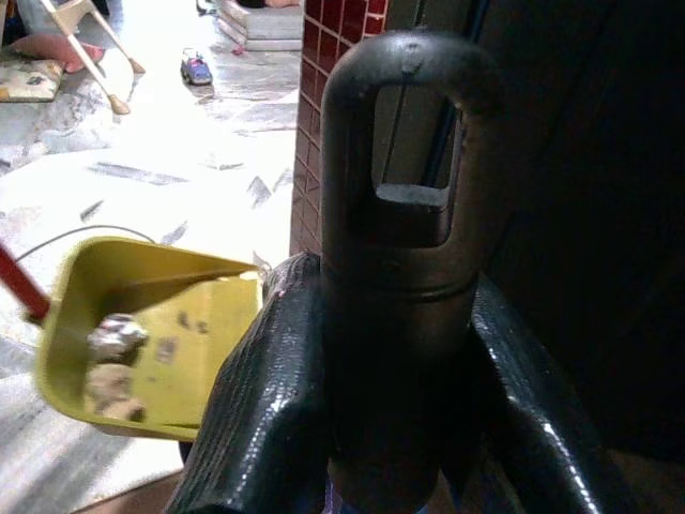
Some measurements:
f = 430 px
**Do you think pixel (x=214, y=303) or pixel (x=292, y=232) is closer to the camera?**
pixel (x=214, y=303)

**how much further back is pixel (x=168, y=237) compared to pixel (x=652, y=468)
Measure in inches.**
13.0

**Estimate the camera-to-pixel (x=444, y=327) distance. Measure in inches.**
2.4

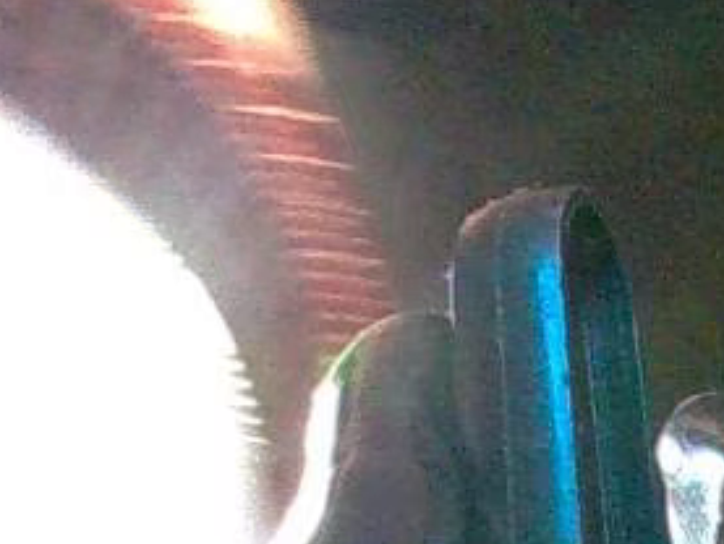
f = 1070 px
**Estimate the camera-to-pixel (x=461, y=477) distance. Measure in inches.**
3.1

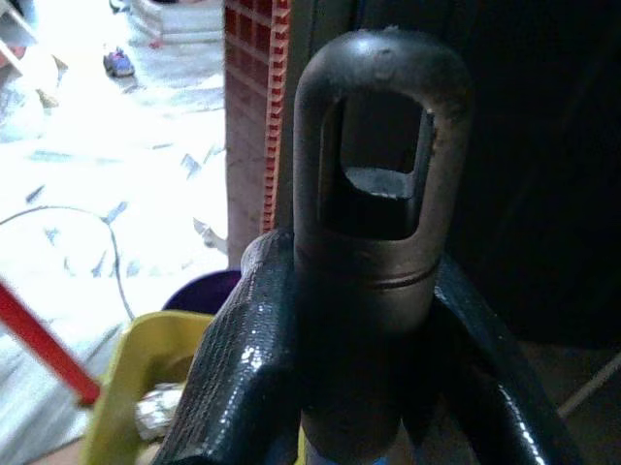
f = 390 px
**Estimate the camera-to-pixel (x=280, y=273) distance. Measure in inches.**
2.7

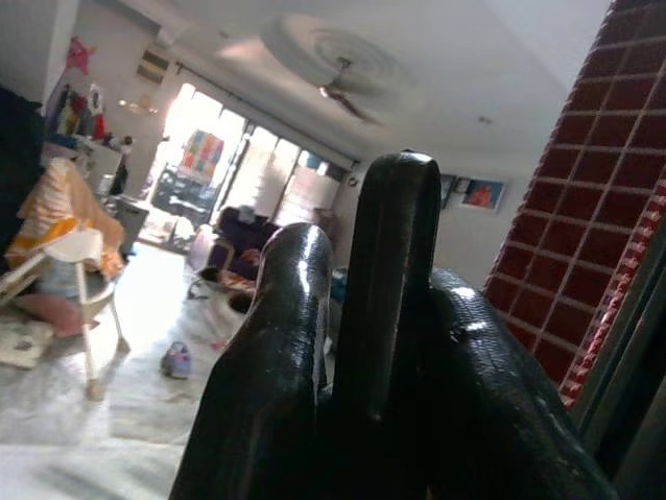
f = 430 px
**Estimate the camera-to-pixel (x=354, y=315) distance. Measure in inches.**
3.0

